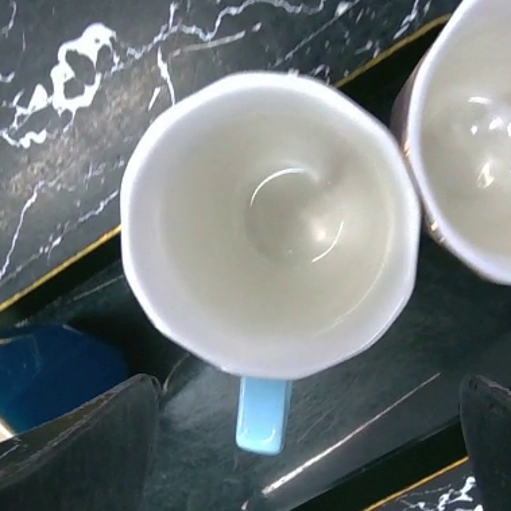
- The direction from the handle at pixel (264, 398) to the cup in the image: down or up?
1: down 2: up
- 2: up
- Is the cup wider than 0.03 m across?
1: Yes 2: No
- 1: Yes
